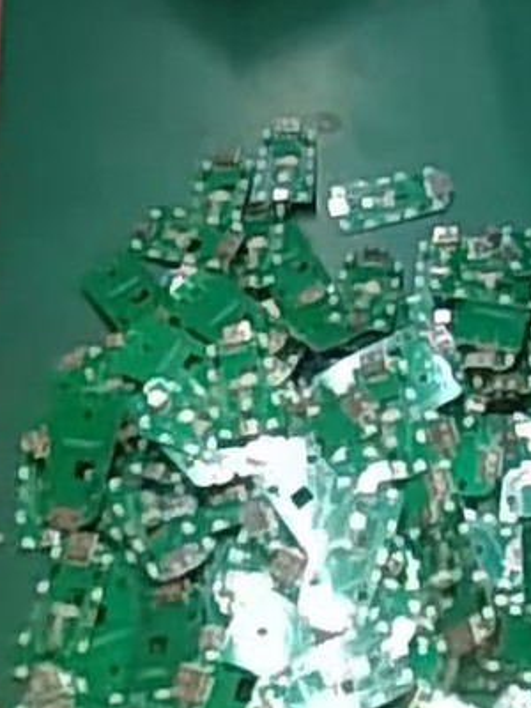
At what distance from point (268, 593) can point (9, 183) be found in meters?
0.345

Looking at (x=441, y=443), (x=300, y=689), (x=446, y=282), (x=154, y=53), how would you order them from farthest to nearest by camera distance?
(x=154, y=53)
(x=446, y=282)
(x=441, y=443)
(x=300, y=689)

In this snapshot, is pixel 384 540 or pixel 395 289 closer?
pixel 384 540

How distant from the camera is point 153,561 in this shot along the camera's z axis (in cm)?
59.1

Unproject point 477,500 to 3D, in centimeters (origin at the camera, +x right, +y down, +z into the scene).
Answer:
(9.1, 6.2, 56.9)

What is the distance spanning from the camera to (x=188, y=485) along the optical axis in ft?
1.971

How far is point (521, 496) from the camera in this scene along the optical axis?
1.864ft

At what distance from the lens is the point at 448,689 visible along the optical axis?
1.735 feet

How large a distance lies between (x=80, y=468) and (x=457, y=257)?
8.26 inches

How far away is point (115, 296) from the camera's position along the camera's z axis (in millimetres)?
688

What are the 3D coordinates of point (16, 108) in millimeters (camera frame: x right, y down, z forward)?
(-160, -158, 853)

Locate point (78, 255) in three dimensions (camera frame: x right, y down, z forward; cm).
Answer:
(-10.0, -5.3, 71.7)

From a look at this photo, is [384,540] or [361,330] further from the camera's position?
[361,330]

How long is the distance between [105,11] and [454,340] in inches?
14.99

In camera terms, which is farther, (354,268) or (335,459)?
(354,268)

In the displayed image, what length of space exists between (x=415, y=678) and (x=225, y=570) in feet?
0.312

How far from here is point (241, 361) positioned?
0.624 m

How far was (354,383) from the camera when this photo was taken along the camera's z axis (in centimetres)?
60.3

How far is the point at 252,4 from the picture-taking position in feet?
2.693

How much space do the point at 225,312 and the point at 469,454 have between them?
0.478 feet

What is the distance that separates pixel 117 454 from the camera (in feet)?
2.036

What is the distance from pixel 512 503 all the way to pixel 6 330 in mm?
282

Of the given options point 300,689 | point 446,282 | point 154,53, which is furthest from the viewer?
point 154,53
